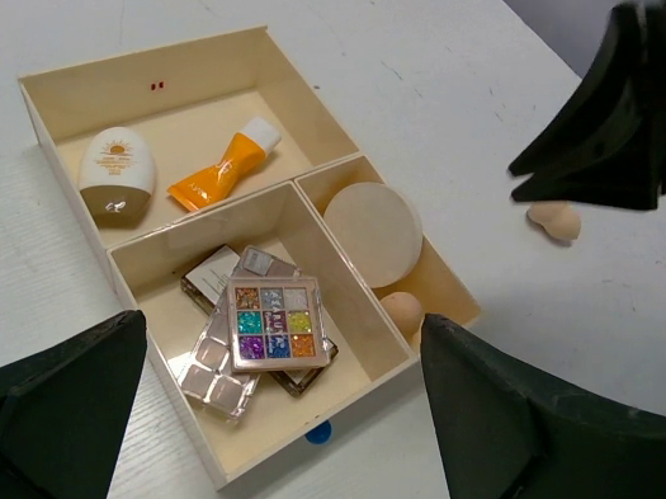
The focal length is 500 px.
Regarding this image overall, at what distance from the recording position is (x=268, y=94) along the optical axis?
50.9 centimetres

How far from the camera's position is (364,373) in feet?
1.31

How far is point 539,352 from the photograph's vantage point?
46.6cm

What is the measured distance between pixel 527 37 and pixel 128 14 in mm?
540

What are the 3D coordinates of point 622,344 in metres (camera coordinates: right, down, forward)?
(0.281, 0.093, 0.499)

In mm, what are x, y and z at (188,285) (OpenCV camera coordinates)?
(-112, 28, 380)

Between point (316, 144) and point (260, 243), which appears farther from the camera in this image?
point (316, 144)

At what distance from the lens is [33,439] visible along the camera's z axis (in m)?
0.08

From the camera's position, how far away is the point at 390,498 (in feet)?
1.19

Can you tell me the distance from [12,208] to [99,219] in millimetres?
70

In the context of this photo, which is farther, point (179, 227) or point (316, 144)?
point (316, 144)

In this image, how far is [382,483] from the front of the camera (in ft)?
1.20

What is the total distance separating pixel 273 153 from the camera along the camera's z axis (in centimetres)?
48.8

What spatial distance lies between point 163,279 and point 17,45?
0.30m

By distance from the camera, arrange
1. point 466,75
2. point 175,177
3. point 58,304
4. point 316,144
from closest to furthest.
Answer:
point 58,304 < point 175,177 < point 316,144 < point 466,75

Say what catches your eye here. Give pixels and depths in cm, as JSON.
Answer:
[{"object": "white egg-shaped bottle", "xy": [116, 173], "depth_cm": 39.7}, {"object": "orange tube", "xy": [222, 168], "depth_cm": 42.9}, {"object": "wooden tray", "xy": [157, 70], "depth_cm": 43.5}]

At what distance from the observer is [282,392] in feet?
1.23

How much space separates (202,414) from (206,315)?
0.08 metres
